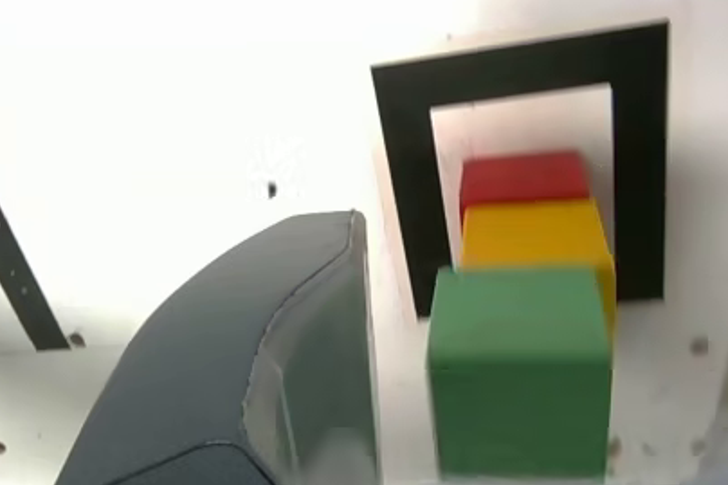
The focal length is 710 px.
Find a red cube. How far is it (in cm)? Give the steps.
Pixel: (552, 175)
Edges: (460, 191), (584, 168)
Size in the image = √((584 − 460)² + (191 − 168)²) = 126 px
Physical size ≈ 4.2 cm
Depth = focal length × physical size ÷ size in the image = 710 × 4.2 ÷ 126 = 23.7 cm
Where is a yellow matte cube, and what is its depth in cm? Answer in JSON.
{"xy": [512, 233], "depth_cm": 20.5}
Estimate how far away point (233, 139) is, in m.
0.268
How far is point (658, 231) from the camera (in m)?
0.259
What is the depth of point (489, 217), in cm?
21.4
